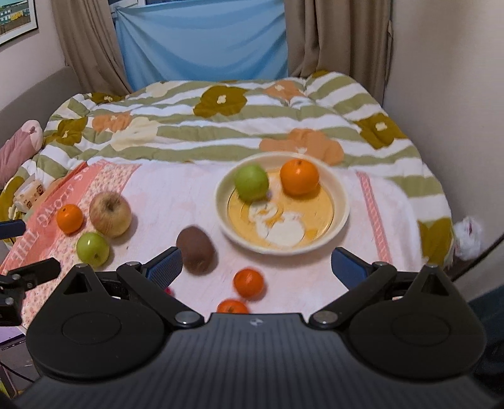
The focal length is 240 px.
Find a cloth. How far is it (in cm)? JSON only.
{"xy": [207, 40], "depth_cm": 125.6}
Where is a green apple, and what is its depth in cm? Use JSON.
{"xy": [93, 249], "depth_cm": 27.2}
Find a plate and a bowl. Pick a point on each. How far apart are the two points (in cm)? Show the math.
Plate: at (282, 225), depth ~ 33.4 cm
Bowl: at (272, 161), depth ~ 40.6 cm
Difference in the image plane ~ 10.2 cm
Depth difference = 40.6 - 33.4 = 7.2 cm
Straight-line distance = sqrt(difference in the image plane**2 + depth difference**2) = sqrt(10.2**2 + 7.2**2) = 12.5 cm
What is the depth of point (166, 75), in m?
1.415
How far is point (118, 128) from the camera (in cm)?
94.6
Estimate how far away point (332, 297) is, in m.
0.258
